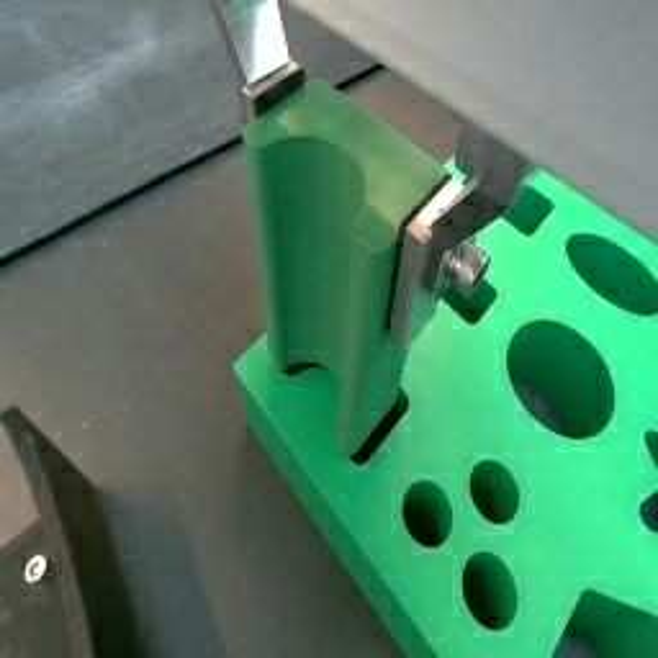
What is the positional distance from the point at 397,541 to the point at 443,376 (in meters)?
0.067

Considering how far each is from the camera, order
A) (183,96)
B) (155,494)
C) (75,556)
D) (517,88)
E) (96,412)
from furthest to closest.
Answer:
(183,96)
(96,412)
(155,494)
(75,556)
(517,88)

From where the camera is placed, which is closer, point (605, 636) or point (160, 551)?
point (605, 636)

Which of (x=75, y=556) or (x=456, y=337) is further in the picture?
(x=456, y=337)

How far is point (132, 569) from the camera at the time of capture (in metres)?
0.211

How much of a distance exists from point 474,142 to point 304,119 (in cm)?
6.3

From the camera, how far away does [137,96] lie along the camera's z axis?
1.084 ft

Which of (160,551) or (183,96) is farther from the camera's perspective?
(183,96)

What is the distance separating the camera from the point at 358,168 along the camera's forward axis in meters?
0.127

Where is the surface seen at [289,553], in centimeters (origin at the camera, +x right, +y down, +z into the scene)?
(-1.7, 9.0, 21.4)

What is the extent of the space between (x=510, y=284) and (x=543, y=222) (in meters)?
0.051

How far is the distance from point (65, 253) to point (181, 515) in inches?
7.58

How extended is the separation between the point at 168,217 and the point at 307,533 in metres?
0.221

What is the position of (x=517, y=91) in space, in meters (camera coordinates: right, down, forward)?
(0.032, -0.029, 0.065)

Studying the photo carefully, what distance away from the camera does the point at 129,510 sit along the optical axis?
22.4cm

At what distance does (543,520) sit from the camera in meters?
0.172

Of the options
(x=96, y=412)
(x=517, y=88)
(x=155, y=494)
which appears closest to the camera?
(x=517, y=88)

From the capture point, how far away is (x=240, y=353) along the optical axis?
0.884 feet

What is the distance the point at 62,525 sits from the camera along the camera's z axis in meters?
0.164

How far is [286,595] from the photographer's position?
205 mm

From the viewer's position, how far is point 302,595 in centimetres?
20.5

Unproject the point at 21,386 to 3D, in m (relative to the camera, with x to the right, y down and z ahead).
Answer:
(-0.194, 0.028, 0.258)

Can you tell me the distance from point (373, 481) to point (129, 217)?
26.2 centimetres
